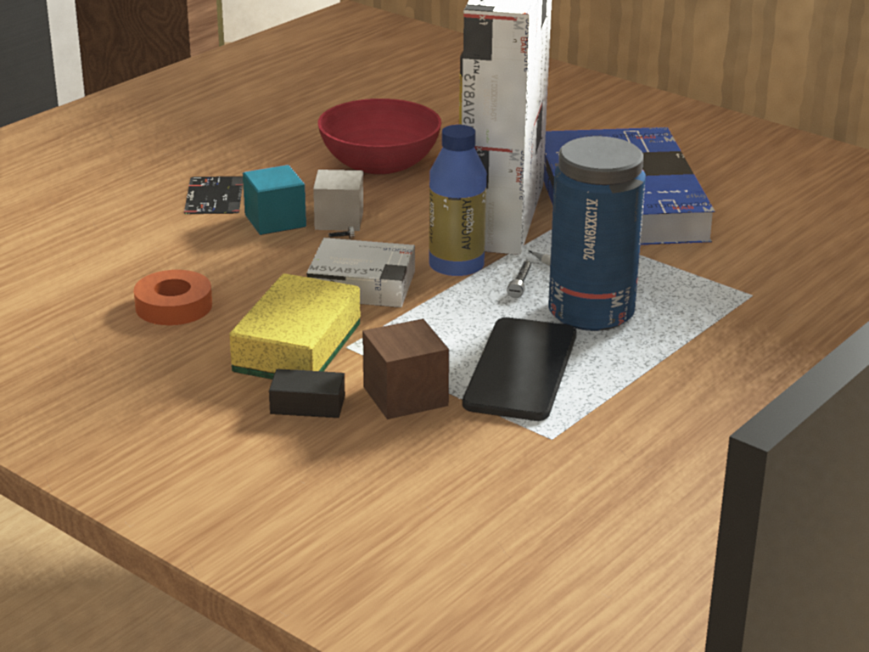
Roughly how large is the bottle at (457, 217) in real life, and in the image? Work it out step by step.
Physical span ≈ 13.8 cm
Edges: (457, 125), (457, 275)
Span in pixels = 275 - 125 = 150 px
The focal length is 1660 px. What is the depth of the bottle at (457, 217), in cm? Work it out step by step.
Distance = focal length * physical span / span in pixels = 1660 * 13.8 / 150 = 152.7 cm
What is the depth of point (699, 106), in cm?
187.2
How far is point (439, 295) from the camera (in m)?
1.483
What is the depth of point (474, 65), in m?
1.467
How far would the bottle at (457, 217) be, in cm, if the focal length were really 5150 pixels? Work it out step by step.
Distance = focal length * physical span / span in pixels = 5150 * 13.8 / 150 = 473.8 cm
